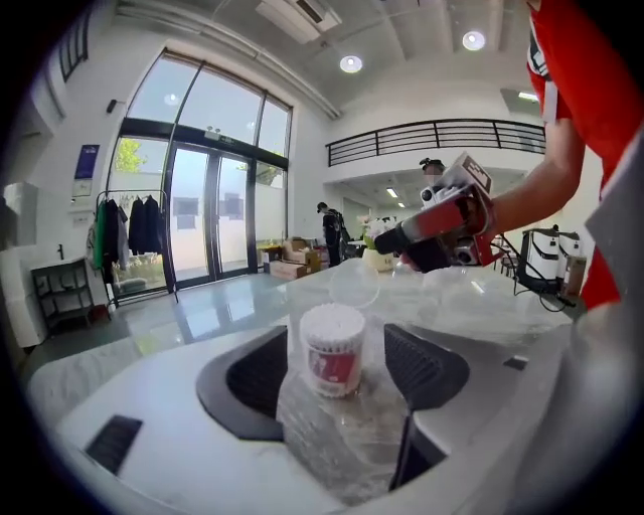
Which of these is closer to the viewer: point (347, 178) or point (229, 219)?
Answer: Of the two, point (347, 178) and point (229, 219), the one nearest the camera is point (229, 219).
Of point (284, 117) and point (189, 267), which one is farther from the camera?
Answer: Ranking point (189, 267) and point (284, 117) by depth, the farther comes out as point (284, 117).
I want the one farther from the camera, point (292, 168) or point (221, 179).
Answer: Comparing how far point (292, 168) and point (221, 179) are from the camera, the farther is point (292, 168).
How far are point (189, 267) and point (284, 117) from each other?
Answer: The estimated distance from point (284, 117) to point (189, 267) is 376 cm.
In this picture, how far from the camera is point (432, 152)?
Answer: Looking through the camera, point (432, 152) is about 246 cm away.
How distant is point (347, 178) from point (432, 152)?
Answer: As the crow flies, point (432, 152) to point (347, 178) is 206 cm.
